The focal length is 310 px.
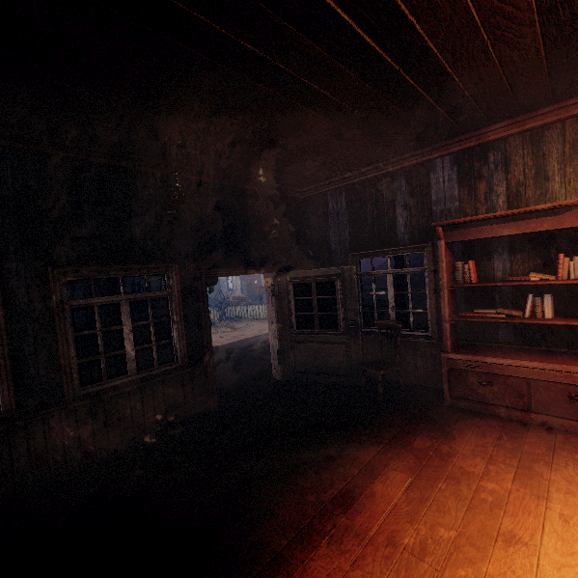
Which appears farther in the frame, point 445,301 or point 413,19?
point 445,301

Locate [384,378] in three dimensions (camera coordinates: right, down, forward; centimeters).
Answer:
(165, 155, 538)

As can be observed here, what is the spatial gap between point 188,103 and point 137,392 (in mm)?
3617

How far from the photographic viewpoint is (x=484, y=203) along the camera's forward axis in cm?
459

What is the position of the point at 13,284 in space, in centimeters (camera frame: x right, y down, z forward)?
(-300, -5, 331)

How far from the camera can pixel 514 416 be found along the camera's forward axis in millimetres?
4068

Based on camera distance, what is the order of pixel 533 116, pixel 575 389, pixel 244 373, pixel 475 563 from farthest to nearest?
pixel 244 373 > pixel 533 116 > pixel 575 389 > pixel 475 563

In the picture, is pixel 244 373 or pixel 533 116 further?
pixel 244 373

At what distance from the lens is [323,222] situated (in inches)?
258

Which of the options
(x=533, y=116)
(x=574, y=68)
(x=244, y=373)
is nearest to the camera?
(x=574, y=68)

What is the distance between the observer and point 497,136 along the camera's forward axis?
434 centimetres

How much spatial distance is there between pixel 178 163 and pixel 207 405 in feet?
12.6

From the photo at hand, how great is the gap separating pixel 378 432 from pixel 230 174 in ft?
15.2

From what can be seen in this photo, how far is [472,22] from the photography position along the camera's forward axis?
2.43 m

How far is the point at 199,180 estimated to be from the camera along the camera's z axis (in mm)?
4939

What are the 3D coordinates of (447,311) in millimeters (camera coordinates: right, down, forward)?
(2297, 322, 4541)

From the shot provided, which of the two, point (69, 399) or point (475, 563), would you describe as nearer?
point (475, 563)

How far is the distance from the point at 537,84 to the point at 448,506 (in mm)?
4380

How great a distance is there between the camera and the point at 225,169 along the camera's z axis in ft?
16.7

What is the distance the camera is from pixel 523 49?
2.81 metres

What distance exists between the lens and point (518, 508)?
8.69ft

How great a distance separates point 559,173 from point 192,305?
5.34 meters

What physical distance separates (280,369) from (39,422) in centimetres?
384
